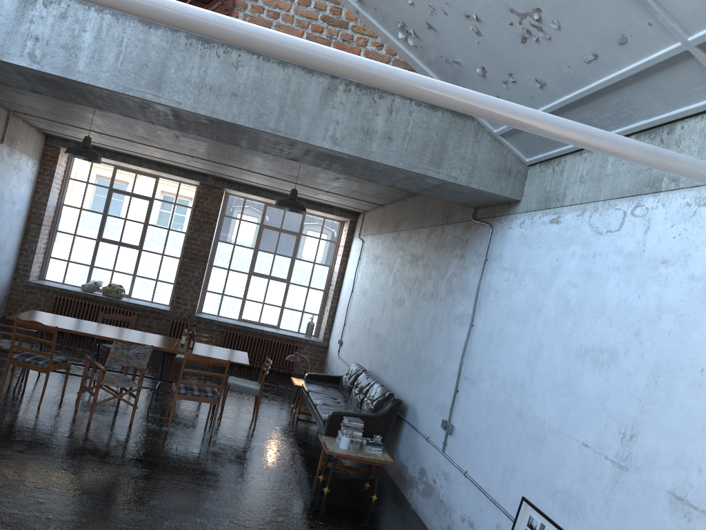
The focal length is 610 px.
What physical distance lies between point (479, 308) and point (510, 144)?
5.50ft

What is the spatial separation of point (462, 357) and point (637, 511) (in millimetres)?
2917

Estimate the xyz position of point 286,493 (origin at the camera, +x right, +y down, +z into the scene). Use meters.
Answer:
(-0.69, 2.38, 6.38)

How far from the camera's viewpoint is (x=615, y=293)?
4164mm

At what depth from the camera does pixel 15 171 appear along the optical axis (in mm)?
11512

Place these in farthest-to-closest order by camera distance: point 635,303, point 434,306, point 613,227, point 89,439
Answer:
point 434,306 → point 89,439 → point 613,227 → point 635,303

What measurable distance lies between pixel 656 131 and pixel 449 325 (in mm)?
3405

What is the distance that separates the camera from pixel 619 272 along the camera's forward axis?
4172 millimetres

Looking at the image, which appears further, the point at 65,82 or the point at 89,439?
the point at 89,439

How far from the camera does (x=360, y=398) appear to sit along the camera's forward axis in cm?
851

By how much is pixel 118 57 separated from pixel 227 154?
16.2 feet

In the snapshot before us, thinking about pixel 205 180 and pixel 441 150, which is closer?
pixel 441 150

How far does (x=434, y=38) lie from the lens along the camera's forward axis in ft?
16.8

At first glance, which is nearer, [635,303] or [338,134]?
[635,303]

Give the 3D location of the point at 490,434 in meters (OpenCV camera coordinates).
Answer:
(1.22, 1.51, 5.44)

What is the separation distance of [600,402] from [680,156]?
201 centimetres

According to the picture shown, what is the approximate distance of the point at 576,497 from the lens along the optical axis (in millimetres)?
4070

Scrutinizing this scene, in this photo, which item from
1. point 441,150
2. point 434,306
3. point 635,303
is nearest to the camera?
point 635,303

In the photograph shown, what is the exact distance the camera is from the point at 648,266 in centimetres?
390

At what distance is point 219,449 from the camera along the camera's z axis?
7292 millimetres

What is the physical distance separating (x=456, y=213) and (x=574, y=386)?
361cm

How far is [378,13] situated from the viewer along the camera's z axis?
5398 mm

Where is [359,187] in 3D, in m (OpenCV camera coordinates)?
(0.11, -1.31, 10.36)
